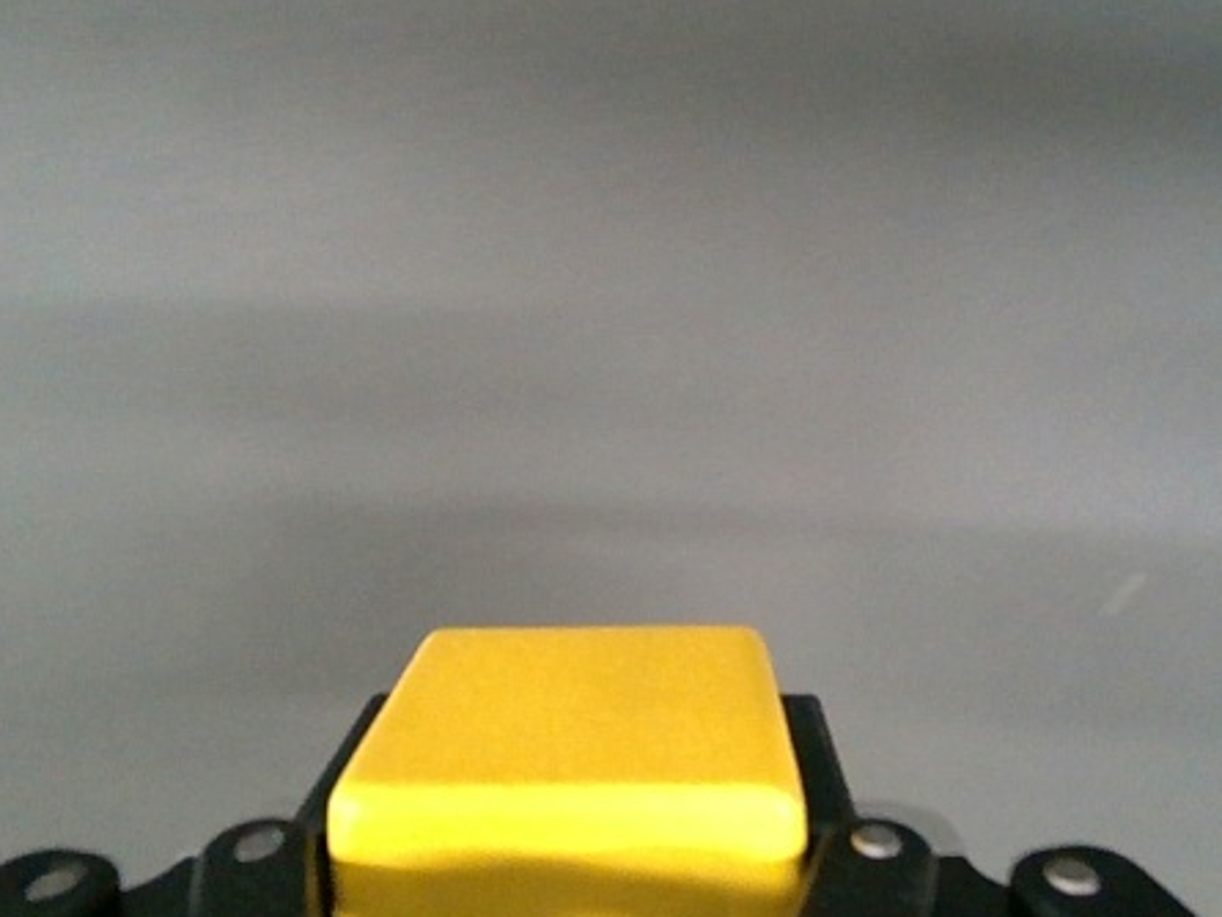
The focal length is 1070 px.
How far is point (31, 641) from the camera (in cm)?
30.2
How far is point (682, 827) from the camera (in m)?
0.105
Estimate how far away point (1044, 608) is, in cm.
28.3
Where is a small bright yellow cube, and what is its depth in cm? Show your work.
Position in the image: (569, 803)
Opposite edges: (330, 834), (805, 834)
Apparent size = 805 - 330 = 475 px
Physical size: about 4.8 cm
Distance from the camera = focal length * physical size / apparent size = 1070 * 4.8 / 475 = 10.8 cm
